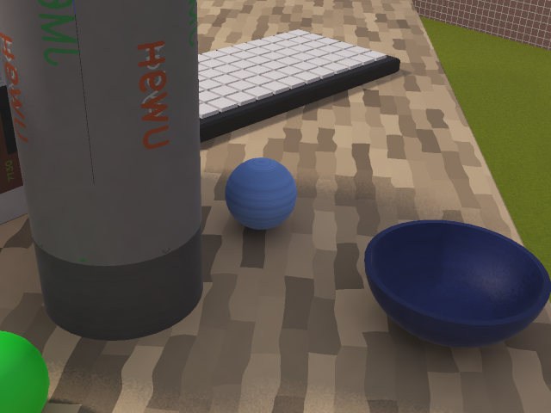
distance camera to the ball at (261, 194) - 35.6 cm
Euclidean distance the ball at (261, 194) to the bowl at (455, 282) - 10.9 cm
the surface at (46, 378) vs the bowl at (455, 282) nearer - the surface at (46, 378)
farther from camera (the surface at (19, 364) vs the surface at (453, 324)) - the surface at (453, 324)
